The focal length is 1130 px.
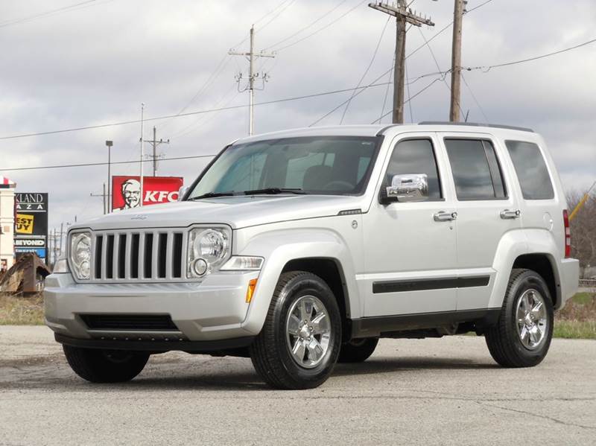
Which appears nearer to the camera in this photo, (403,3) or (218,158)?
(218,158)

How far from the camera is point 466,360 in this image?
11.4 m

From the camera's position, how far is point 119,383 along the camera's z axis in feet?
30.7

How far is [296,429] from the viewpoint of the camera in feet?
21.3

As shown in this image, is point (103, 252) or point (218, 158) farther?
point (218, 158)

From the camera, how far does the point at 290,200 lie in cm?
871

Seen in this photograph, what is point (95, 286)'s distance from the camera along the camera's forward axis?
27.9ft

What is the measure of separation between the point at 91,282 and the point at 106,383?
115 cm

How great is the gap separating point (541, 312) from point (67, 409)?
200 inches

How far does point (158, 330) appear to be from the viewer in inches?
322

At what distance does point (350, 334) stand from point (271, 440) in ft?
9.32

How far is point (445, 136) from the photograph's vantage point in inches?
396

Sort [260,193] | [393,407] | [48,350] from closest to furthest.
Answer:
[393,407] < [260,193] < [48,350]

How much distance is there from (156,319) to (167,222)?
71cm

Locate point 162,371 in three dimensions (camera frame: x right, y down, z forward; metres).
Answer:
(-1.26, 1.38, 10.54)

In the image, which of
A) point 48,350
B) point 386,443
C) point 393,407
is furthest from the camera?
point 48,350

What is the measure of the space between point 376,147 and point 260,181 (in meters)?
1.02

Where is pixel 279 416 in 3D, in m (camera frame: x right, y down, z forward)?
(-0.11, 1.19, 6.97)

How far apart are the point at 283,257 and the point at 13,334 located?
8.30m

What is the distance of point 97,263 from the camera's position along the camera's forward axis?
8570mm

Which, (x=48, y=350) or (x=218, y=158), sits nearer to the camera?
(x=218, y=158)

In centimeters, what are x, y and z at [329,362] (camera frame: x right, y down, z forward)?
(24, 105, 847)

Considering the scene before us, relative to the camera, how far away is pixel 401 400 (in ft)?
25.3
